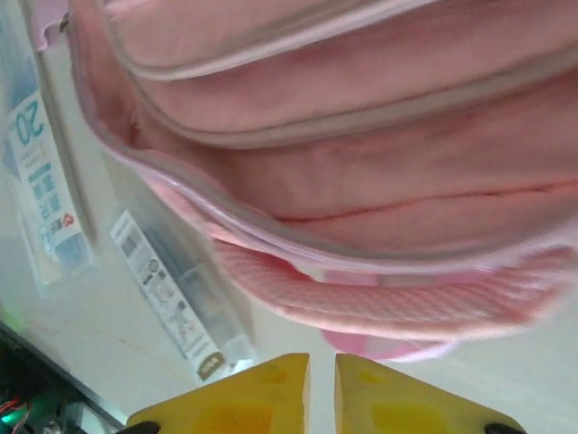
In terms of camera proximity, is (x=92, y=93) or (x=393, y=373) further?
(x=92, y=93)

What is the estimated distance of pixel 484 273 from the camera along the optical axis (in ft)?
0.428

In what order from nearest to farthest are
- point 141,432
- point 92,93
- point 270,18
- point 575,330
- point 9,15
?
point 141,432 < point 270,18 < point 575,330 < point 92,93 < point 9,15

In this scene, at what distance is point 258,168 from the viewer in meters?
0.179

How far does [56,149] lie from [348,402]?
0.321 meters

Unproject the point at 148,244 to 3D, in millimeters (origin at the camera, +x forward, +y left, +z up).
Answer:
(269, 83, -16)

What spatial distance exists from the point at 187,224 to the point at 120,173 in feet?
0.220

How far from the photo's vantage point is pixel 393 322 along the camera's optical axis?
143 mm

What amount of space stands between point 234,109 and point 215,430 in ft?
0.414

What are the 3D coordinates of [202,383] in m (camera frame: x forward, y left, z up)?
(0.255, 0.049, -0.094)

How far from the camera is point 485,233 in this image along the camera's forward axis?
0.126 meters

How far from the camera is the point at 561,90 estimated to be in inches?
4.70

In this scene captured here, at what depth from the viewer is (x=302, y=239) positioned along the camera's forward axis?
0.142 meters

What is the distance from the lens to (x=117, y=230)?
28.5 cm

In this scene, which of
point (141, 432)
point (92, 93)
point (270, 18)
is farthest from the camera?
point (92, 93)

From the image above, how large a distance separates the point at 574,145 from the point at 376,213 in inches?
2.41

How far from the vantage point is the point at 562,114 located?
0.119 m

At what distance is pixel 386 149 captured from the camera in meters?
0.148

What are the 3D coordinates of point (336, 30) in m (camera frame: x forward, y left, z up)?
(0.126, -0.014, 0.053)

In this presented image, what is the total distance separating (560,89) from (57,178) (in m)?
0.319

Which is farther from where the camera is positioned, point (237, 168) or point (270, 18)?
point (237, 168)

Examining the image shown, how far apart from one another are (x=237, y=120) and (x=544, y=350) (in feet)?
0.501

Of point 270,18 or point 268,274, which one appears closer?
point 270,18
